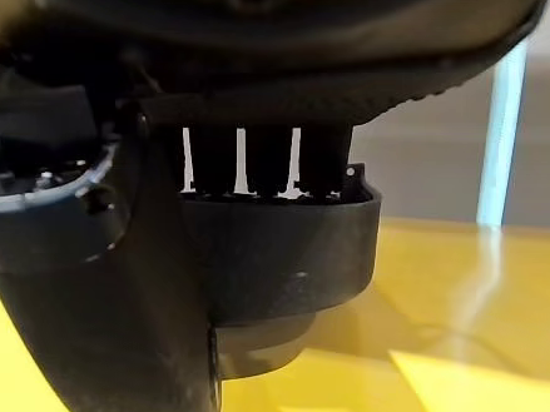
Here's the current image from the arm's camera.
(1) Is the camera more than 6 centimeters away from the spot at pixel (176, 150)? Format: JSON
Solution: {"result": true}
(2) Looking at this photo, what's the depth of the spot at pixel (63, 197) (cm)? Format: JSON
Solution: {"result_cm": 4.9}
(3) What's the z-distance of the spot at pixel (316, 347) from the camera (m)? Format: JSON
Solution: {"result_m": 0.139}
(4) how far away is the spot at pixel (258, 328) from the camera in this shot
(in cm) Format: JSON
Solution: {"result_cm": 12.3}
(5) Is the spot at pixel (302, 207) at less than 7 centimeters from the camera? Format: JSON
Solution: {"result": false}
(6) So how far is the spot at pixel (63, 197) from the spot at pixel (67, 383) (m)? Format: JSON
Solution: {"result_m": 0.033}
